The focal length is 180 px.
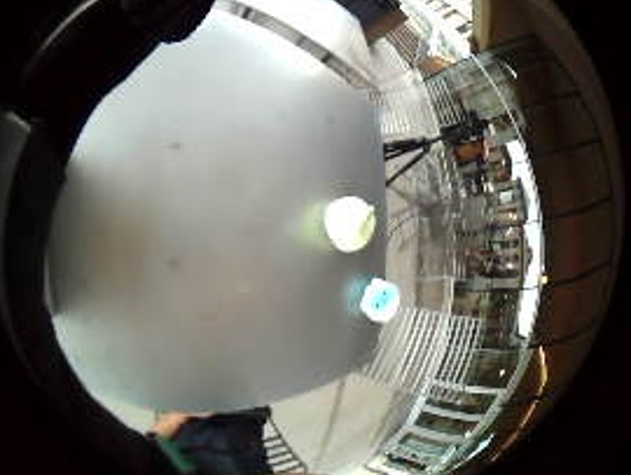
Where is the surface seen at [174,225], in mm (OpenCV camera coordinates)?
(-229, -16, 232)

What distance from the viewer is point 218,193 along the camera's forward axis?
0.909 ft

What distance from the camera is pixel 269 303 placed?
347 millimetres

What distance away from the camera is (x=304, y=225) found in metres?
0.392

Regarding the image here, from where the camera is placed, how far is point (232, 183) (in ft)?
0.958

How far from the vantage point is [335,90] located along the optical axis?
0.450 m

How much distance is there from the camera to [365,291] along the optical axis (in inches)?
20.67

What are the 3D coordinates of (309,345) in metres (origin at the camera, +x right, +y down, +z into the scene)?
(-0.010, 0.279, 0.416)

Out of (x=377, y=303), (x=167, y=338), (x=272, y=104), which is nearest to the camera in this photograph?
(x=167, y=338)

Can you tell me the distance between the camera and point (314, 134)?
1.323ft

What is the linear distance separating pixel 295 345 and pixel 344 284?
0.202 meters

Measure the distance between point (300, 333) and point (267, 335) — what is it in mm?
87

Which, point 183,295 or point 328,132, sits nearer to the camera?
point 183,295

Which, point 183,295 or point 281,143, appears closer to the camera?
point 183,295

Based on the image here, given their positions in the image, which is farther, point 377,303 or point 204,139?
point 377,303

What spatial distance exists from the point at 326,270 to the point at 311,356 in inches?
9.54

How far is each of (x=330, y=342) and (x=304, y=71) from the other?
789 mm

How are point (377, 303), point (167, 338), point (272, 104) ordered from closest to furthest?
point (167, 338) → point (272, 104) → point (377, 303)

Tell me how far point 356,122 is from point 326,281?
1.641 feet

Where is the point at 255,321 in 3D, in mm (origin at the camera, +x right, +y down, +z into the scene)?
(-118, 174, 328)

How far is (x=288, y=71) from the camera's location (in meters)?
0.352

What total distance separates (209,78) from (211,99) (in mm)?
64

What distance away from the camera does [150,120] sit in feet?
0.602
